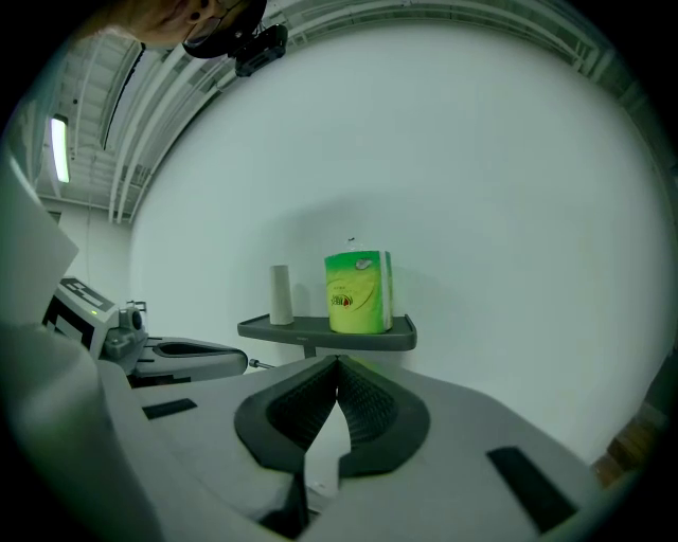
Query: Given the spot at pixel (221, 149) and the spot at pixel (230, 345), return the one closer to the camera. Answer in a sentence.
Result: Measured from the camera, the closer of the spot at pixel (221, 149) and the spot at pixel (230, 345) is the spot at pixel (230, 345).
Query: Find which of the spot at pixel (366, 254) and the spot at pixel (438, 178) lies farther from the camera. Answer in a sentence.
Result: Of the spot at pixel (366, 254) and the spot at pixel (438, 178), the one farther from the camera is the spot at pixel (438, 178).
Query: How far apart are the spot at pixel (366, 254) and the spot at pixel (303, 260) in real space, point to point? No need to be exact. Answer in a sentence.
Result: The estimated distance from the spot at pixel (303, 260) to the spot at pixel (366, 254) is 163 millimetres.
